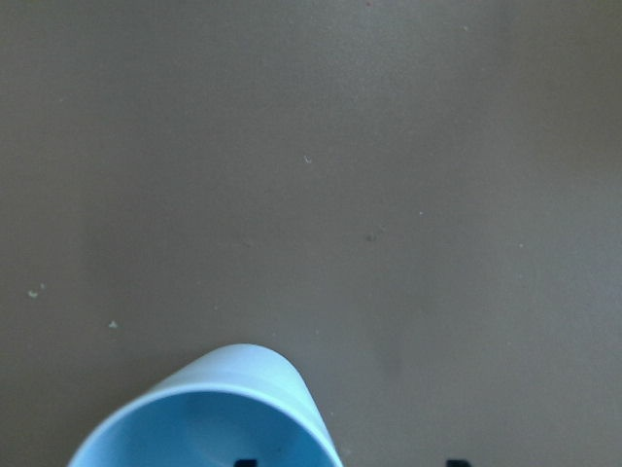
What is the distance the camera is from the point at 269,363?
0.18 meters

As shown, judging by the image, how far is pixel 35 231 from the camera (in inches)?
7.59

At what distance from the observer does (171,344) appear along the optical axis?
0.20 m

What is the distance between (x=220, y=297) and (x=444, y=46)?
149 millimetres

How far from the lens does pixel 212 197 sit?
0.20 m

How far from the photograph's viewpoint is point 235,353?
0.593 ft

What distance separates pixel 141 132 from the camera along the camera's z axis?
195 millimetres

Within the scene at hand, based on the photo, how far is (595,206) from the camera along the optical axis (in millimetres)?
203

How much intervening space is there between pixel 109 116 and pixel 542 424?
0.23m

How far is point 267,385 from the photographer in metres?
0.16

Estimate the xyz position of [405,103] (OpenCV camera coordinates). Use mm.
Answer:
(42, -57, 200)

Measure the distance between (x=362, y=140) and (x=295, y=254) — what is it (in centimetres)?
5.8

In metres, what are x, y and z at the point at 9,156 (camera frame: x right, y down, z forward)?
(-0.130, -0.033, 0.193)

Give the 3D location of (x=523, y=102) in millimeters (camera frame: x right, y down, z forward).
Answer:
(95, -58, 202)

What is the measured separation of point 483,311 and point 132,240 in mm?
158

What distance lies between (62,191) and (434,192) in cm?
16.2

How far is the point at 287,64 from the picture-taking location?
0.20 metres

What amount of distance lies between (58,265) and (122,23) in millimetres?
108
